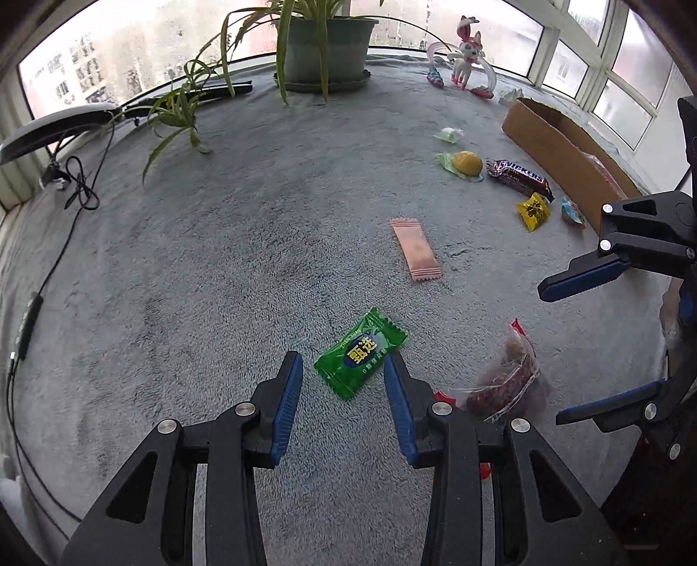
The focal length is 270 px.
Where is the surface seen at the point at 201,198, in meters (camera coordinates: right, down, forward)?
(-0.116, -0.074, 0.189)

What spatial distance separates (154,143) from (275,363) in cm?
32.6

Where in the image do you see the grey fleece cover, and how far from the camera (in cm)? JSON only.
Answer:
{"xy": [209, 270], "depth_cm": 15.8}

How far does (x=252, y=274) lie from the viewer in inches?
6.21

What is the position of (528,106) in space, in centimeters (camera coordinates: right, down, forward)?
(27.6, -27.4, 25.7)

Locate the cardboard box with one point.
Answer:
[553, 144]

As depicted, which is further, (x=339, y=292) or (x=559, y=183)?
(x=559, y=183)

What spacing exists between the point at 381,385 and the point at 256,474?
0.261ft

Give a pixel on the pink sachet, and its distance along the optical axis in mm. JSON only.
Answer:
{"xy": [416, 250], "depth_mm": 169}

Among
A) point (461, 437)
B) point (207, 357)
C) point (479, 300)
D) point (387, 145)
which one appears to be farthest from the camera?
point (387, 145)

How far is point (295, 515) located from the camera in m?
0.10

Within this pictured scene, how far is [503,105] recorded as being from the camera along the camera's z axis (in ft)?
1.22

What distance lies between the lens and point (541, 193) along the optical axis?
207 mm

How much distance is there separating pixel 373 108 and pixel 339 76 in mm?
82

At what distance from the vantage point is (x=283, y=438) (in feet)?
0.25

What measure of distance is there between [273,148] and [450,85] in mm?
416

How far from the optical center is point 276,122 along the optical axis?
0.827ft

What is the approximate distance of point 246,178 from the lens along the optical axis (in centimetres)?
20.1

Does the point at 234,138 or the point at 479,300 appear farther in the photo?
the point at 234,138

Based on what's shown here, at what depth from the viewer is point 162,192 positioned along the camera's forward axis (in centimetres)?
19.4

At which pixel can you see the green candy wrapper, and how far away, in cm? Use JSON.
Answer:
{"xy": [360, 353], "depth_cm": 13.3}
